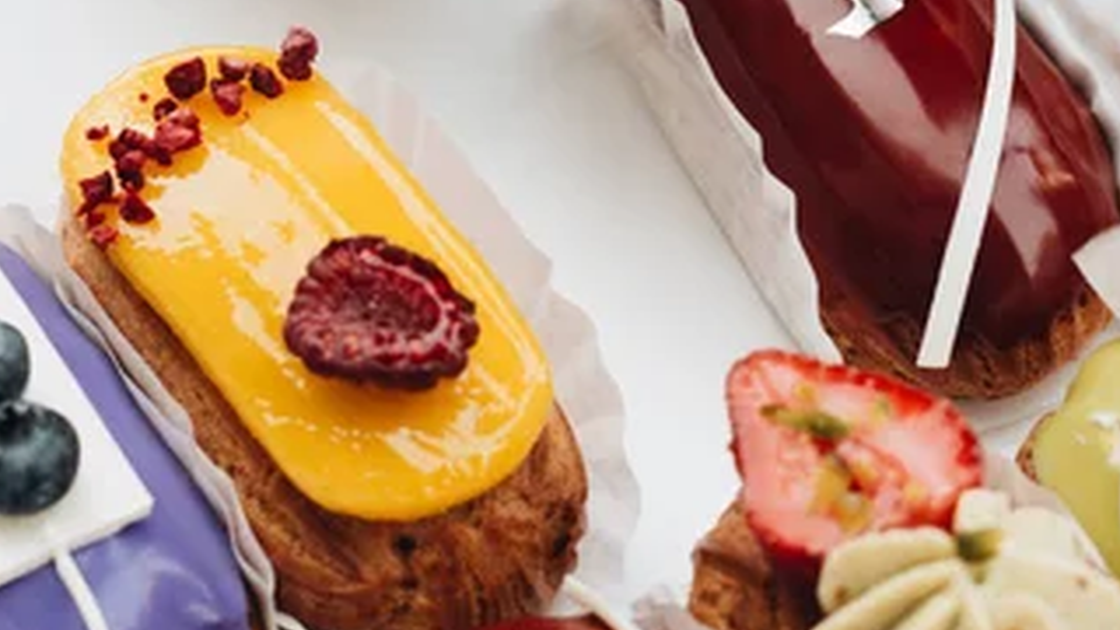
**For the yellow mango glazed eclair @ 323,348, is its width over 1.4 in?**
yes

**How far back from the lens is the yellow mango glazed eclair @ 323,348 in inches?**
around 23.4 in

